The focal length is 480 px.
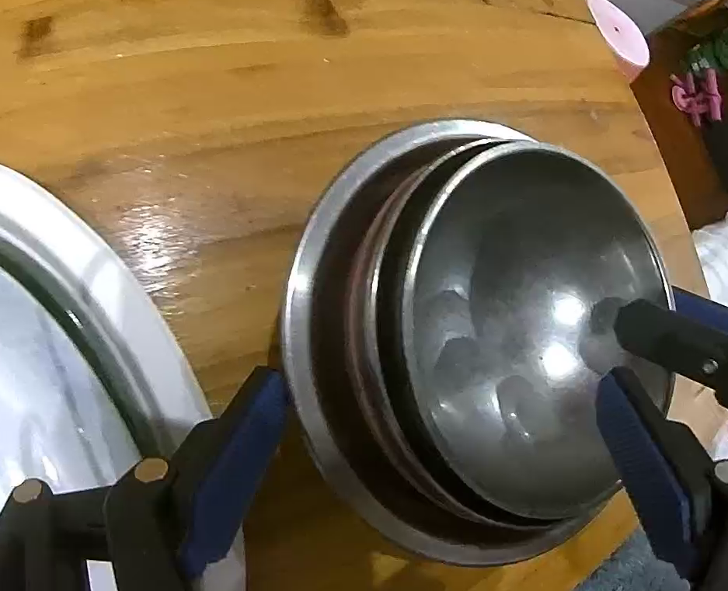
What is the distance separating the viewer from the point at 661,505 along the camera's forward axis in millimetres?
70

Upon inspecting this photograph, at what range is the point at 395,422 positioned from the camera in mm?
110

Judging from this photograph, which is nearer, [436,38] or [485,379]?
[485,379]

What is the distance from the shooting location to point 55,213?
0.128 m

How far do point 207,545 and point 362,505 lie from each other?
5.2 cm

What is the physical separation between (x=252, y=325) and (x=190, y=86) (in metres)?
0.098

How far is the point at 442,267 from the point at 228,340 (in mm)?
80

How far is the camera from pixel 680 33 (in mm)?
1733

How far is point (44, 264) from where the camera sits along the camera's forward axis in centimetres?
12.5

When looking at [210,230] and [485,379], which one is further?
[210,230]

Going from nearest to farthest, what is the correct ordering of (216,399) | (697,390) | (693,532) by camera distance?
1. (693,532)
2. (216,399)
3. (697,390)

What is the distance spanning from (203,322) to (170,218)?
3.9 cm

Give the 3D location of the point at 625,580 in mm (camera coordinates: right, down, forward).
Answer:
(142, 173, 213)

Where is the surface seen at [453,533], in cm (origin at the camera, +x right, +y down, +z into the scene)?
(2.3, 6.9, 12.4)

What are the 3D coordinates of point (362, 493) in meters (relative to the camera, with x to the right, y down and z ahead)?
(-0.002, 0.052, 0.117)

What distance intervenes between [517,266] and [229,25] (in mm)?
159

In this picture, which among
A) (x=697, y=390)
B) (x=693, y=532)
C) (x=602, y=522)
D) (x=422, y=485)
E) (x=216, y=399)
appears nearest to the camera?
(x=693, y=532)

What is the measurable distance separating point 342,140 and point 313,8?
7.4 cm

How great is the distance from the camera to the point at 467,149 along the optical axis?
12.6 centimetres

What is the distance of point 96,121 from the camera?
154 mm

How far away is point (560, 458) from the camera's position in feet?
0.432

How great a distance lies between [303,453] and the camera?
0.165 m
